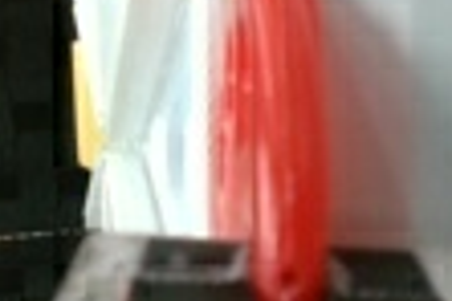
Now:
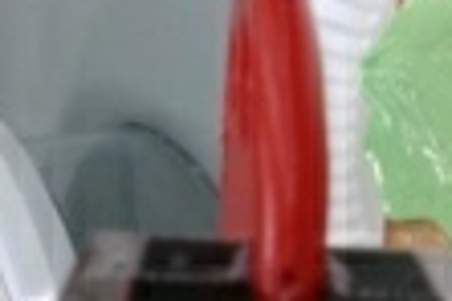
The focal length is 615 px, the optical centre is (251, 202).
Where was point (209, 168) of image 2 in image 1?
out of view
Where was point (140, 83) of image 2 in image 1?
out of view
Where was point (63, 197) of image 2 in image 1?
out of view
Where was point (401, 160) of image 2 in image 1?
out of view
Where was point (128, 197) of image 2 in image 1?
out of view
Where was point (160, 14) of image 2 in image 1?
out of view
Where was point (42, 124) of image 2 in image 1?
out of view
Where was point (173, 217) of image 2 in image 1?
out of view
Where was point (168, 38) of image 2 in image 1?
out of view
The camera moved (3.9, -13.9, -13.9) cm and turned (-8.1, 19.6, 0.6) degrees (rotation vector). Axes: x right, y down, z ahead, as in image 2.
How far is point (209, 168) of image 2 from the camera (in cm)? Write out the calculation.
In image 1: out of view, so can't triangulate
Depth: about 28.1 cm
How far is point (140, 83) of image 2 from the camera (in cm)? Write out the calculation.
In image 1: out of view, so can't triangulate
Depth: about 31.7 cm
